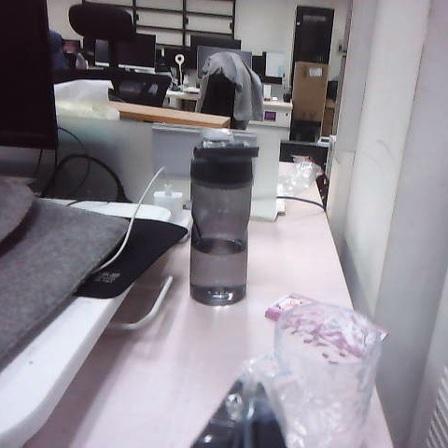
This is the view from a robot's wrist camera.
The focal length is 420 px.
Ignore everything else; how wide is the smoky-grey bottle at (220, 224)?
A. 27.5 centimetres B. 6.6 centimetres C. 17.1 centimetres D. 10.6 centimetres
Answer:
B
Which of these is closer to the viewer: the grey cloth at (36, 261) or the smoky-grey bottle at (220, 224)?
A. the grey cloth B. the smoky-grey bottle
Answer:
A
how long is the smoky-grey bottle at (220, 224)
A. 21.0 centimetres B. 42.1 centimetres C. 5.2 centimetres D. 10.5 centimetres
Answer:
A
